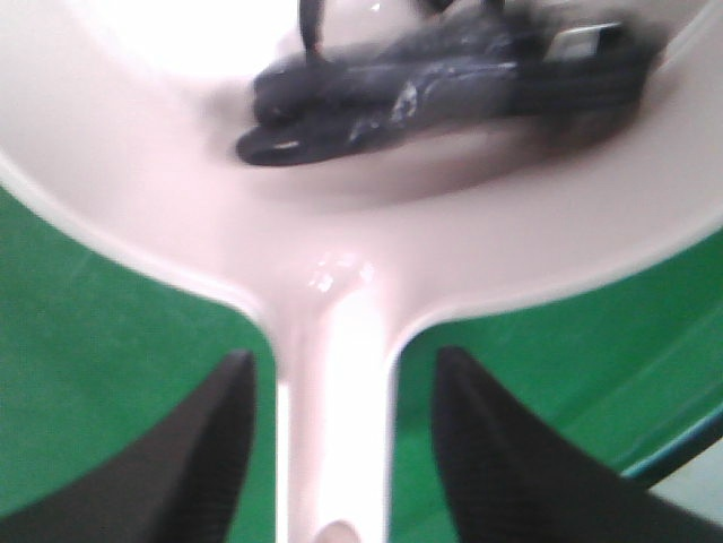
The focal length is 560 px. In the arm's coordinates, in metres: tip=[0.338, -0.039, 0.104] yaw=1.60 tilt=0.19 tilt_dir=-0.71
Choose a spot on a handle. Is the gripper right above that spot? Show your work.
Handle: at (332, 429)
Where the gripper would land: (345, 386)
Error right in the picture: about -0.002 m
Error up in the picture: about -0.007 m
Picture right, in the arm's axes = (cos(yaw), sin(yaw)) = (cos(1.60), sin(1.60)) = (-0.029, 1.000)
Picture up, in the arm's axes = (-sin(yaw), cos(yaw)) = (-1.000, -0.029)
Move = error right * picture right + error up * picture up = -0.002 * (-0.029, 1.000) + (-0.007) * (-1.000, -0.029) = (0.007, -0.002) m
New position = tip + move = (0.338, -0.039) + (0.007, -0.002) = (0.345, -0.041) m
Distance to move = sqrt(0.007^2 + (-0.002)^2) = 0.007 m
Lined up (within 0.02 m)? 0.007 < 0.02, so yes
